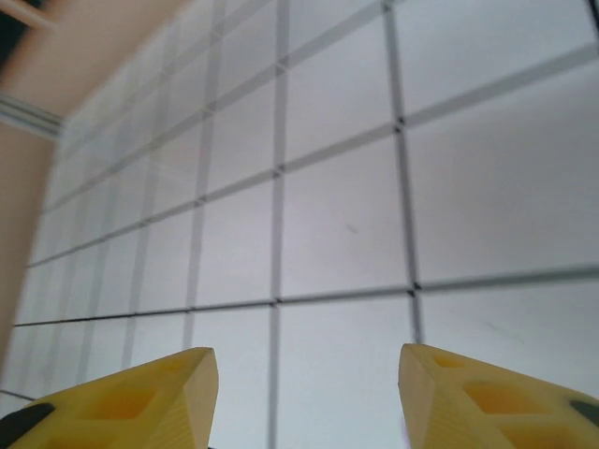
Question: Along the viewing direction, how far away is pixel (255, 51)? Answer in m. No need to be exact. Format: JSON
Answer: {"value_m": 0.35}

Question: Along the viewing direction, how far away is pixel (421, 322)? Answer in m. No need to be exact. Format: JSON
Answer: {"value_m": 0.19}

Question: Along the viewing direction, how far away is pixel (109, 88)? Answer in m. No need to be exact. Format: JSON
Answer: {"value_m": 0.60}

